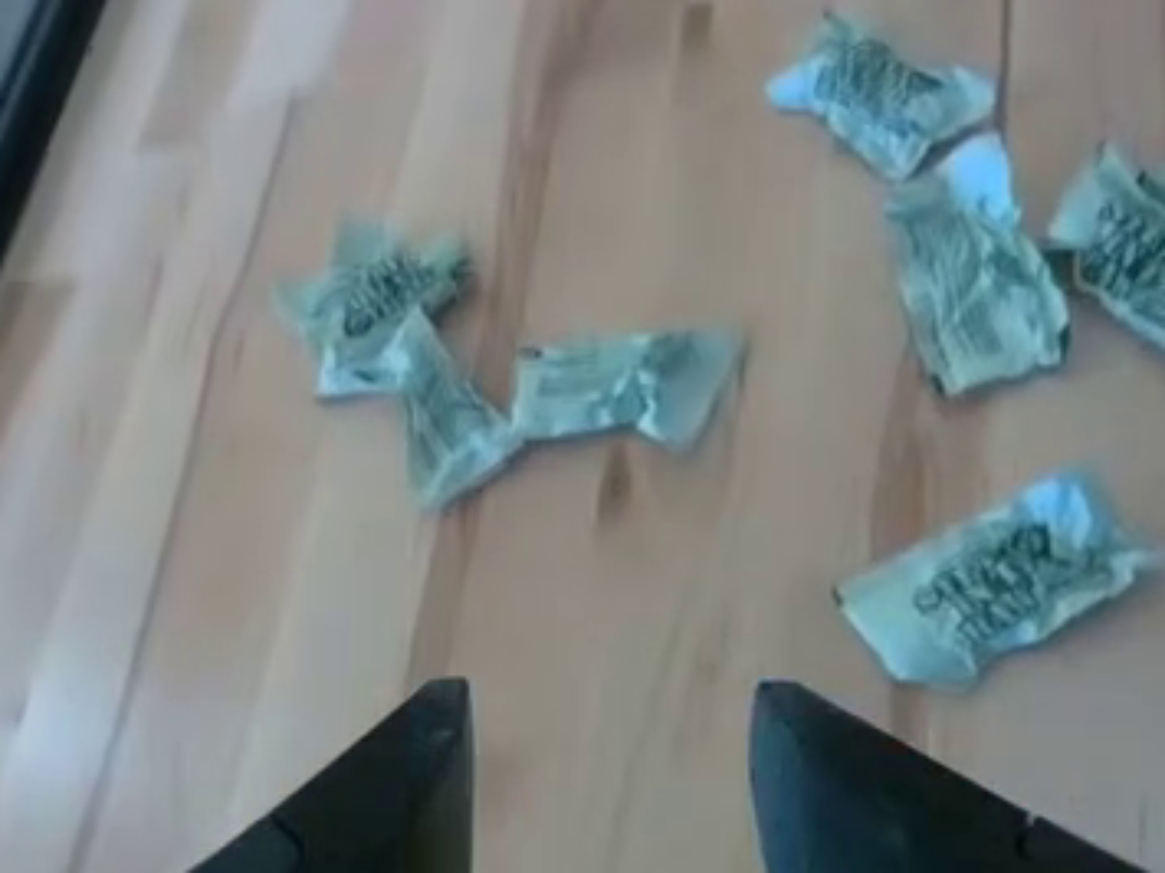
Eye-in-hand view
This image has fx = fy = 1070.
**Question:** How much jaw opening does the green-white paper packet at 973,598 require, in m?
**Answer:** Roughly 0.027 metres.

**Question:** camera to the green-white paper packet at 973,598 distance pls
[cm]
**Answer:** Roughly 20.5 centimetres.

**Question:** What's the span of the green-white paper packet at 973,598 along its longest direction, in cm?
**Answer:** Roughly 5.1 centimetres.

